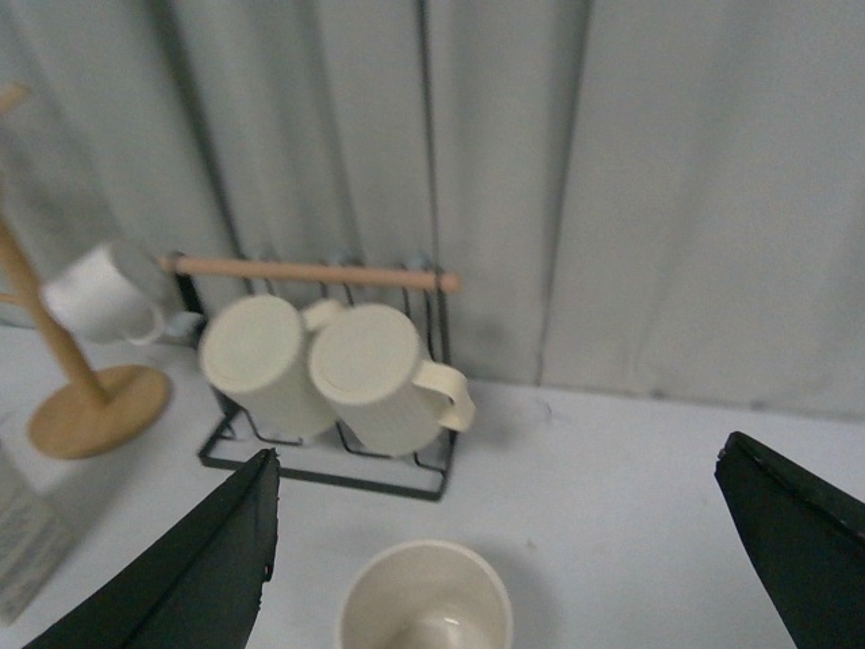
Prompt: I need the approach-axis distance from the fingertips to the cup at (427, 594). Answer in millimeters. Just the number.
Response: 146

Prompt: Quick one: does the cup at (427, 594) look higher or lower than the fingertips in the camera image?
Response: lower

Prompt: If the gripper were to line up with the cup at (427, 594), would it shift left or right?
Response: left

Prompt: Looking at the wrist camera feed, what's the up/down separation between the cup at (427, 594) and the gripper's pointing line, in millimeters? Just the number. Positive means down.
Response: 262

